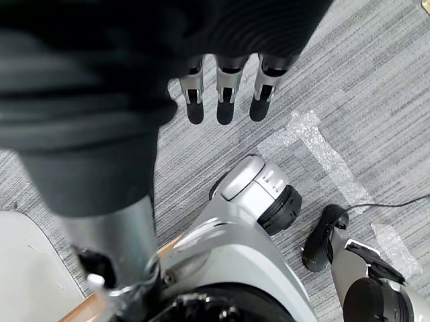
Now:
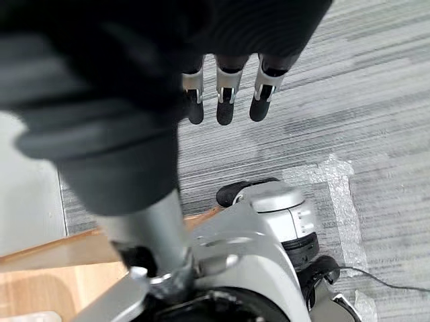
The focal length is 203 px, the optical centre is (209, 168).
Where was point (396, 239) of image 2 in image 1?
[384, 162]
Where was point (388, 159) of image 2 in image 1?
[344, 93]
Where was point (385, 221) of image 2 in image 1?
[367, 150]
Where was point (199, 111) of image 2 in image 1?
on the gripper
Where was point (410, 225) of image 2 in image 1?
[391, 143]
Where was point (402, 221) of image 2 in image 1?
[382, 143]
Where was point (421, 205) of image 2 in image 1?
[392, 120]
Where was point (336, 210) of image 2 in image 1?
[320, 160]
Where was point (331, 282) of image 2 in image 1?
[344, 227]
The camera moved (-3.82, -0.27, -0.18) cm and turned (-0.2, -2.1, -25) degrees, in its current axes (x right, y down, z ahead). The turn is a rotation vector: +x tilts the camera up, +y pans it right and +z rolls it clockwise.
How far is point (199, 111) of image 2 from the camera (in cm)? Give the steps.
Same point in image 1: it moves with the camera, so can't triangulate
Depth by eye ≈ 18.3 cm
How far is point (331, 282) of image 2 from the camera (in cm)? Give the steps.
Same point in image 1: (344, 227)
Lens distortion: small
Corrected for the turn = (344, 227) rotated by (0.2, 2.1, 25) degrees = (316, 282)
Shift in x = 316 − 331 = -15 px
Pixels from centre = 316 − 209 = 107 px
Depth = (focal length × move right − pixels from centre × move ahead) / shift = (203 × (-3.82) − 107 × (-0.18)) / (-15) = (-775.46 − (-19.26)) / (-15) = -756.2 / (-15) = 50.4 cm
